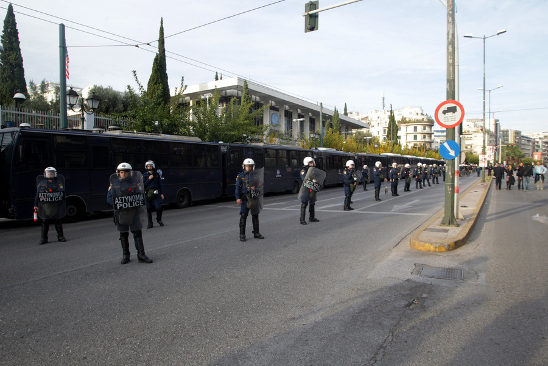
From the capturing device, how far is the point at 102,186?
42.4 ft

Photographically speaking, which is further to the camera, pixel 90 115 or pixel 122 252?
pixel 90 115

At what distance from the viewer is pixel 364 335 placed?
352cm

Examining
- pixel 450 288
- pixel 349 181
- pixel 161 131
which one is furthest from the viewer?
pixel 161 131

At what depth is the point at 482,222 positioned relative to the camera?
35.1 ft

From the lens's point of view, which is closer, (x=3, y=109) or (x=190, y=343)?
(x=190, y=343)

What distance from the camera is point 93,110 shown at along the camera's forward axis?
666 inches

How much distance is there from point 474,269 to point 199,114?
2167cm

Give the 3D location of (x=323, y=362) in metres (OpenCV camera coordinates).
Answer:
(0.40, 1.45, 3.05)

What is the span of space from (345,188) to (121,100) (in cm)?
2702

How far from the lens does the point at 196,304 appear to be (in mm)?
4344

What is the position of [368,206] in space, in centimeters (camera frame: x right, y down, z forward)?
(379, 94, 1508)

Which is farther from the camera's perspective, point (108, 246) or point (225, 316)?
point (108, 246)

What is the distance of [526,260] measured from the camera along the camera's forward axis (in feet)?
20.6

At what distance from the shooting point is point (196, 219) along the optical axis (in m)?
11.8

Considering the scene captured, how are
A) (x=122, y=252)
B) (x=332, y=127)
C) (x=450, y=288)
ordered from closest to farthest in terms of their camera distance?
(x=450, y=288) → (x=122, y=252) → (x=332, y=127)

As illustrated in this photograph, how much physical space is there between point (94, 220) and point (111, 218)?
0.62 m

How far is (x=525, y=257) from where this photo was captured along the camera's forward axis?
21.5ft

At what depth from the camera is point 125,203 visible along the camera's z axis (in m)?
6.16

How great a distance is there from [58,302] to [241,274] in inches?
91.9

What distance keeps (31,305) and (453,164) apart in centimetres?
869

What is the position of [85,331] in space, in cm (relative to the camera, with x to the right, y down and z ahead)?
(-183, 144, 366)

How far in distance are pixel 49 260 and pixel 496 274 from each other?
23.8 ft
